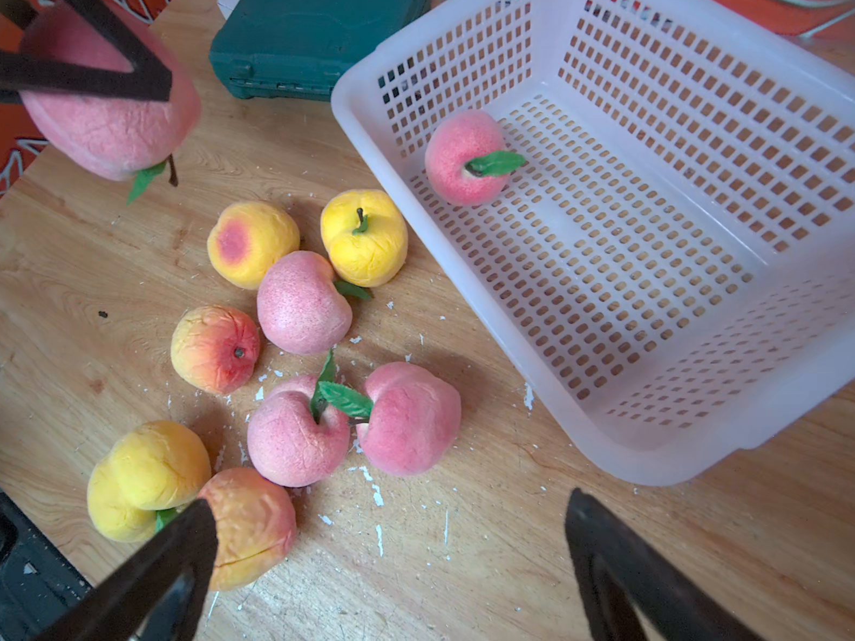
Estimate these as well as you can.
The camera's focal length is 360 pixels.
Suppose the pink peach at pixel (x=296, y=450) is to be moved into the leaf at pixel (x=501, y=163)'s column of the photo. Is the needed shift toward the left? No.
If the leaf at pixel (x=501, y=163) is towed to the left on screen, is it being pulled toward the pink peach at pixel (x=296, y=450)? Yes.
